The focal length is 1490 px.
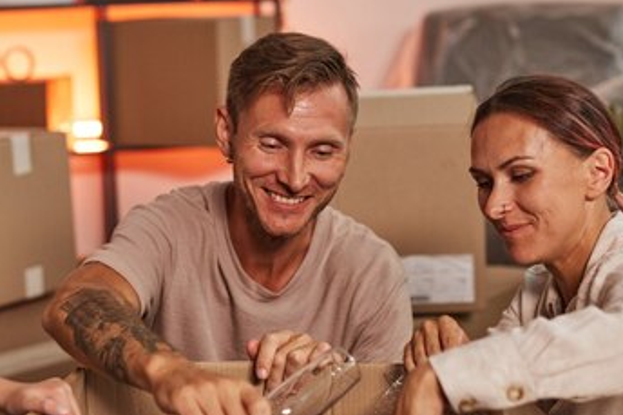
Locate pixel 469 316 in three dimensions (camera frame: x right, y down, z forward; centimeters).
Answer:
(31, 21, 296)

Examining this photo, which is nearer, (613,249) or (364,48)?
(613,249)

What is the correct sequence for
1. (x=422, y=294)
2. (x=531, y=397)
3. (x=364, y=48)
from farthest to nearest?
(x=364, y=48)
(x=422, y=294)
(x=531, y=397)

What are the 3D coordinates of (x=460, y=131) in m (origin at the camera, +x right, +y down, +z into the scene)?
(0.28, -0.14, 2.77)

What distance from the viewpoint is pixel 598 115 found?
162 cm

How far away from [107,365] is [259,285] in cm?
49

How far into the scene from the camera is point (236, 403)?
4.31 feet

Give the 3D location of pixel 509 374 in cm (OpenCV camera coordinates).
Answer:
(17, 14, 126)

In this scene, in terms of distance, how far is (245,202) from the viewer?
200cm

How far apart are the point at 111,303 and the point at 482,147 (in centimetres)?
48

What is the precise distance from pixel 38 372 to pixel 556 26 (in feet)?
6.52

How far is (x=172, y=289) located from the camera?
200 cm

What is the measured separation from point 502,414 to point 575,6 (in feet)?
11.7

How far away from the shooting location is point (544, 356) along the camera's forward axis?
1281 mm

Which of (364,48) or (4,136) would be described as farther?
(364,48)

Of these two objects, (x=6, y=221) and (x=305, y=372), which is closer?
(x=305, y=372)

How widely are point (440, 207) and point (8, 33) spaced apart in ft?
9.52

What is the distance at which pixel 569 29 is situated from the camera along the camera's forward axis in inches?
182

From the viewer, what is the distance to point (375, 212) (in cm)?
281

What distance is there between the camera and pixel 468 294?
2.89 meters

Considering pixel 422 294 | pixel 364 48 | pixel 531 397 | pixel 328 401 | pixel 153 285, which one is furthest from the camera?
pixel 364 48

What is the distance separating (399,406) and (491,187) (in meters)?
0.39

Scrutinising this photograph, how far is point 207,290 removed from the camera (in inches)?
79.4
